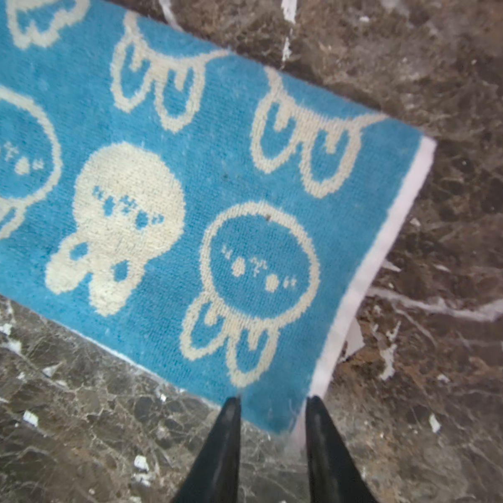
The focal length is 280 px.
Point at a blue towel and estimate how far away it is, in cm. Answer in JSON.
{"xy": [161, 191], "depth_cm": 11.4}
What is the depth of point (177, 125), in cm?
11.0
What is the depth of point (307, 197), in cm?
10.7
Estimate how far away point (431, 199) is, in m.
0.12
